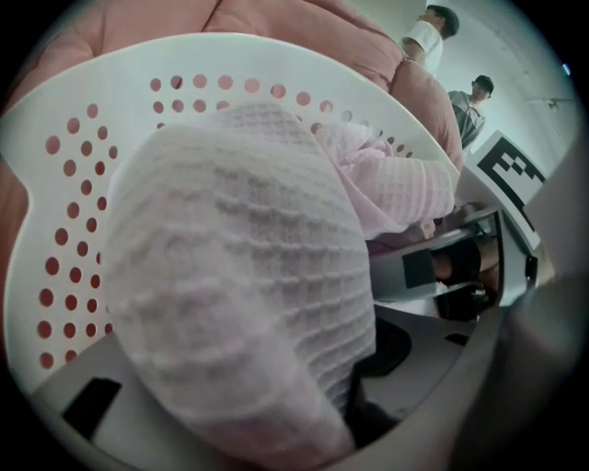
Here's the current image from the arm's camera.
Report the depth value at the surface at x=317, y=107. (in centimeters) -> The depth is 16.7cm.
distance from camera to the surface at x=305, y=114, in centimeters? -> I'd say 16.5cm.
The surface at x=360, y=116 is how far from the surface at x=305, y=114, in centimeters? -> It's about 10.0cm.
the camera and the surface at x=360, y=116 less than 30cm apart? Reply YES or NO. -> YES
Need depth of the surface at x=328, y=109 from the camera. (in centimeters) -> Approximately 17.2cm.
